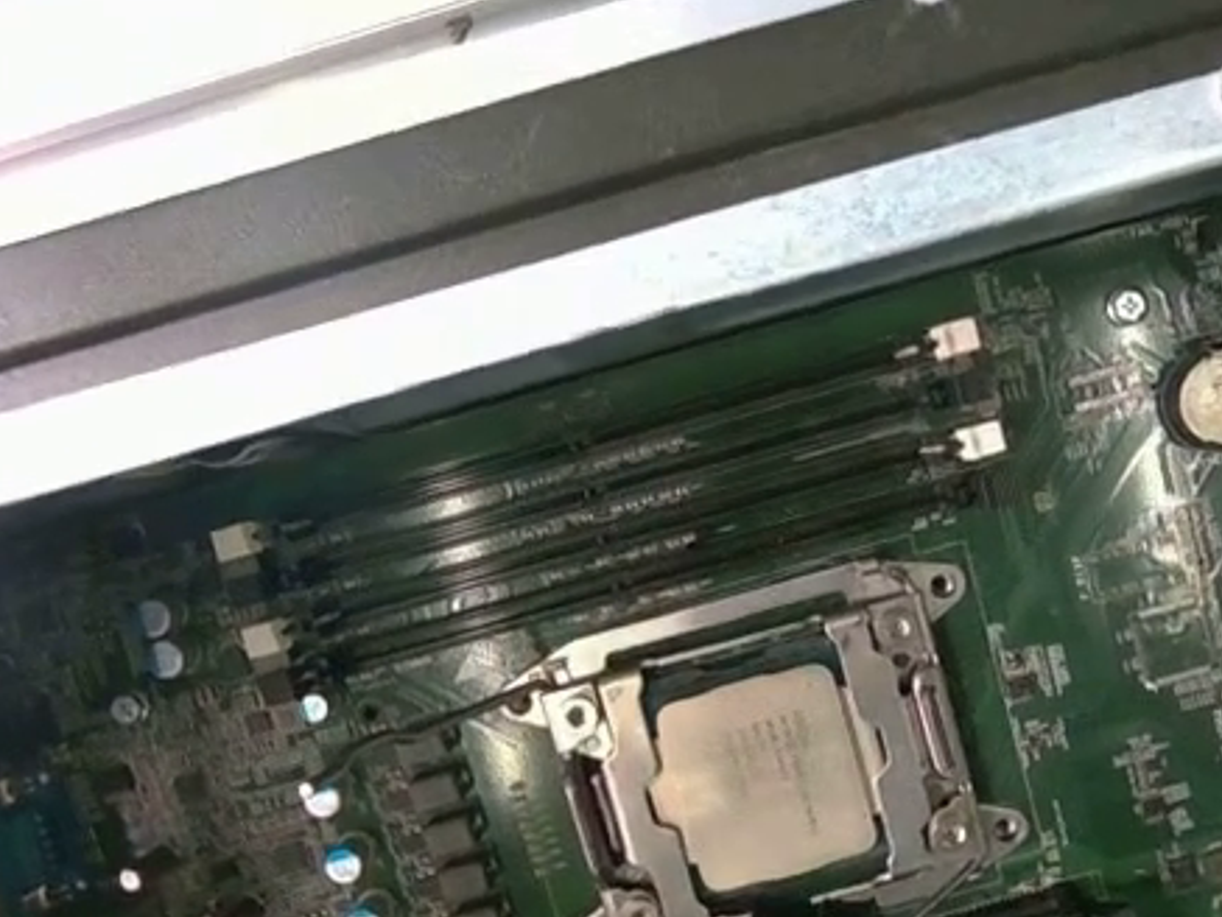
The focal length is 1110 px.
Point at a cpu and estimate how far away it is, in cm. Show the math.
Position in the image: (764, 778)
Opposite edges: (656, 809), (860, 752)
Span in pixels = sqrt((860 - 656)**2 + (809 - 752)**2) = 212 px
Real span ~ 4.6 cm
Depth = focal length * real span / span in pixels = 1110 * 4.6 / 212 = 24.1 cm
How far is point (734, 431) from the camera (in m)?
0.23
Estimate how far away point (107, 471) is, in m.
0.09
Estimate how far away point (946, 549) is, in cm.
23.9
